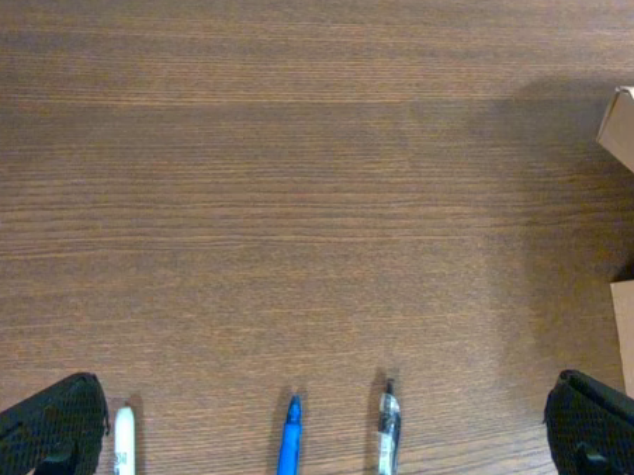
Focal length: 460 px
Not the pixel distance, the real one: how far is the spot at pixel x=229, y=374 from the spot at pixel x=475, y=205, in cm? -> 20.6 cm
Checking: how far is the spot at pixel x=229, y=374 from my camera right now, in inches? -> 11.6 in
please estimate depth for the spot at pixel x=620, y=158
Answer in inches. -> 11.9 in
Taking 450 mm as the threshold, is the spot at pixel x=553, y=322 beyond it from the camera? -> no
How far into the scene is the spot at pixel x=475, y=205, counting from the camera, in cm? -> 32.7 cm
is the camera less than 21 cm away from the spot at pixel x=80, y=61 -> no
